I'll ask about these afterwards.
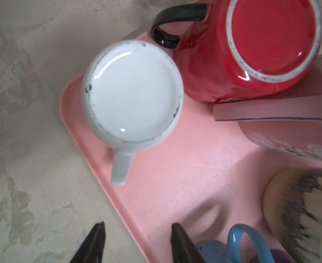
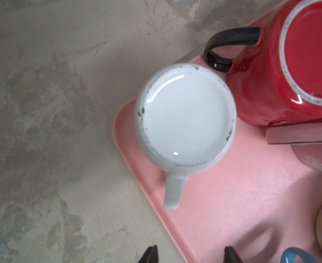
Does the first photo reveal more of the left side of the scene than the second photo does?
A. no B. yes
A.
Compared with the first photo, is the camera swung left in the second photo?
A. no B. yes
B.
